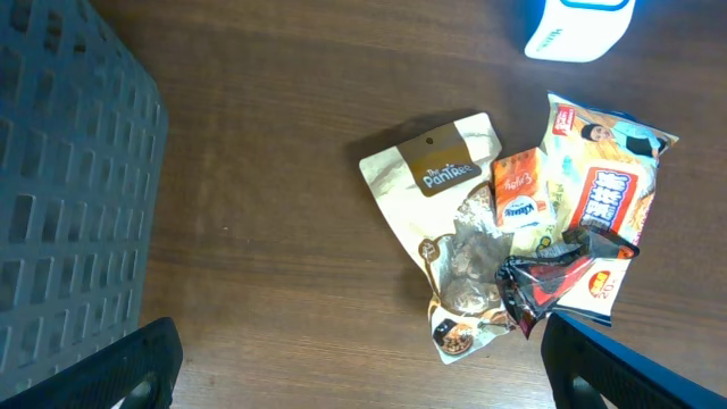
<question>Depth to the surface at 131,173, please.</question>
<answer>13.0 in</answer>
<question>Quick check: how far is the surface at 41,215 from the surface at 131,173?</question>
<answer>4.4 in</answer>
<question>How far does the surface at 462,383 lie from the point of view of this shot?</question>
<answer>15.2 in</answer>
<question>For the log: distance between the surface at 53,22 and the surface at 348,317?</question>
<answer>13.0 in</answer>
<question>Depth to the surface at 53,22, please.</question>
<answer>8.6 in</answer>
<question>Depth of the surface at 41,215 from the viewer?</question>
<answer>8.8 in</answer>
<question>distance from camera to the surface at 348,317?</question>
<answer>15.3 in</answer>
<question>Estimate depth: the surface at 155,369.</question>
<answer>3.3 in</answer>
